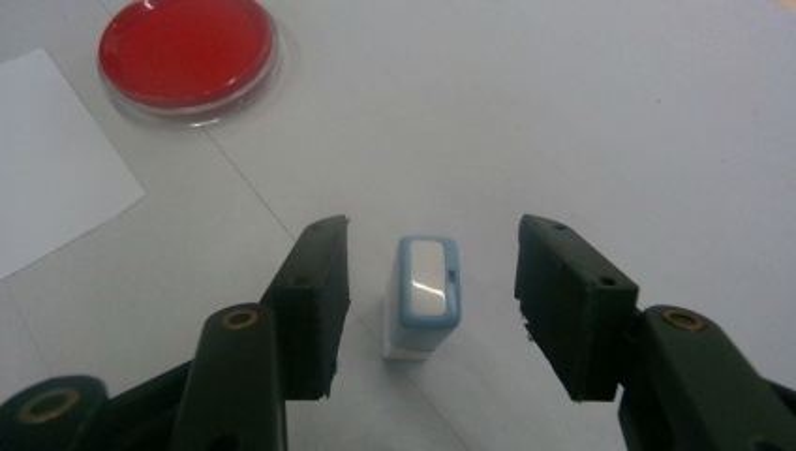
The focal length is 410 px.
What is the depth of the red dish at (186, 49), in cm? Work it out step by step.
True size ≈ 7.6 cm
Edge pixels: (98, 54), (271, 54)
Size in the image = 271 − 98 = 173 px
Depth = focal length × true size / size in the image = 410 × 7.6 / 173 = 18.0 cm
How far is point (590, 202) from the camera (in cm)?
17.5
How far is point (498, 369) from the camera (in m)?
0.145
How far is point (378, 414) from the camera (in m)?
0.137
